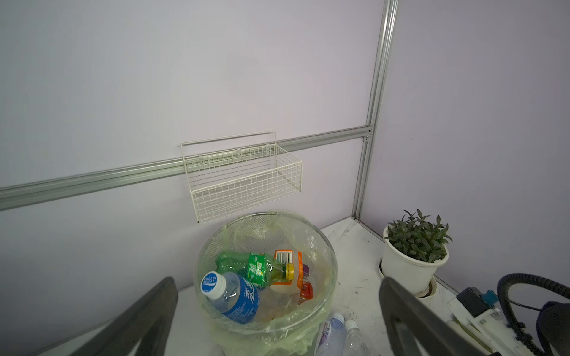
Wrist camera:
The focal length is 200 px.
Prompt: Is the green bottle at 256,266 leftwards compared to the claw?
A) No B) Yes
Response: B) Yes

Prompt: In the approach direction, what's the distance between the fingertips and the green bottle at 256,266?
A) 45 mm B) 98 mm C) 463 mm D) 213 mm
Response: D) 213 mm

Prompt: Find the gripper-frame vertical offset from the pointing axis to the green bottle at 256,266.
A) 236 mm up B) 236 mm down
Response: B) 236 mm down

